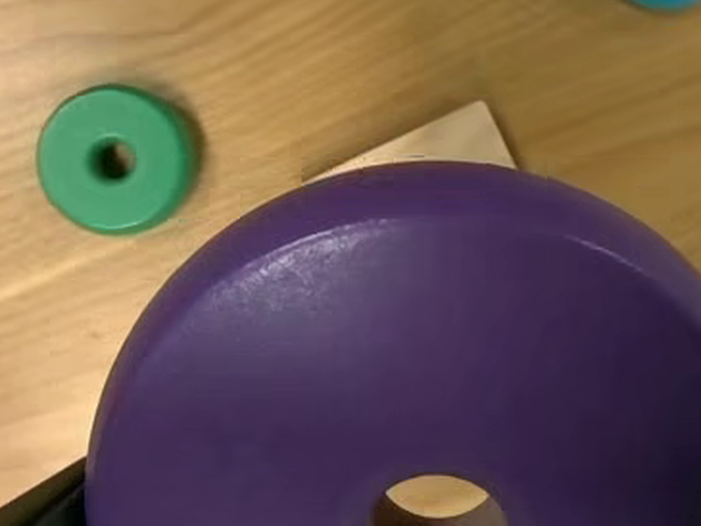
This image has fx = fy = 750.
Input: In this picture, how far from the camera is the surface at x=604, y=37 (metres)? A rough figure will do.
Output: Estimated at 0.31 meters.
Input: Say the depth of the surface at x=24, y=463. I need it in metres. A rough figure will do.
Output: About 0.32 meters from the camera.
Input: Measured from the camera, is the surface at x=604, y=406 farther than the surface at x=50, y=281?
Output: no
